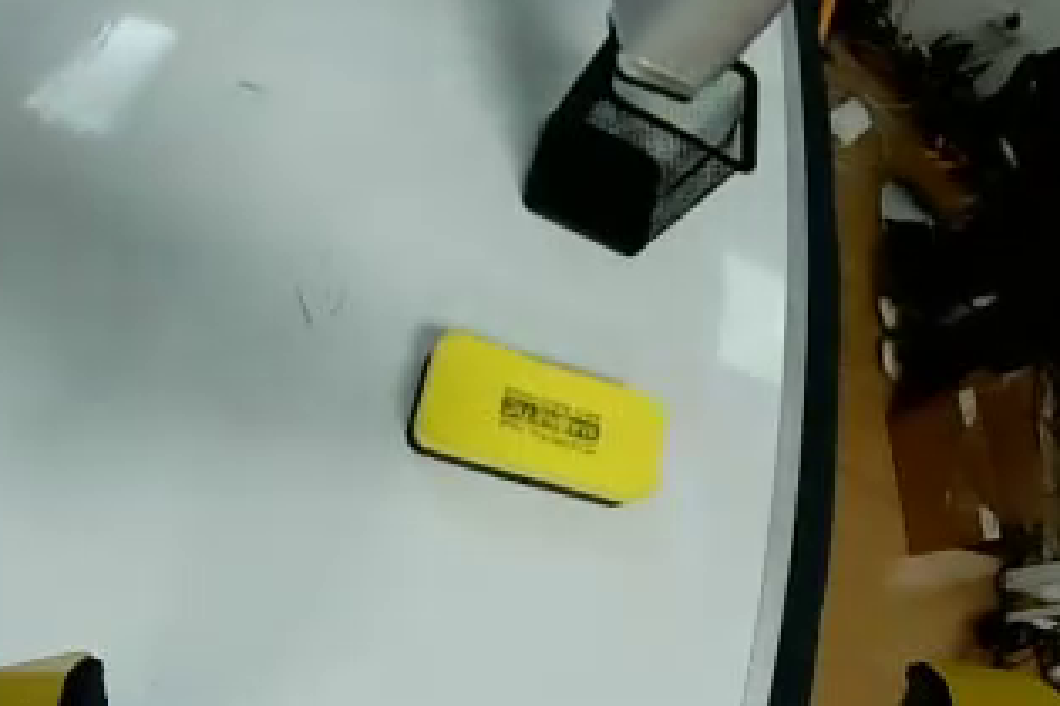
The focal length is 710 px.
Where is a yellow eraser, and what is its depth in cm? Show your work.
Pixel: (530, 418)
Edges: (420, 386), (660, 454)
Apparent size = √((660 − 420)² + (454 − 386)²) = 249 px
Actual size ≈ 11.1 cm
Depth = focal length × actual size / apparent size = 710 × 11.1 / 249 = 31.7 cm
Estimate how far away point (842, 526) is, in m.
1.399
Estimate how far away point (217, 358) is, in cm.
28.1
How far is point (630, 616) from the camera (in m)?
0.310
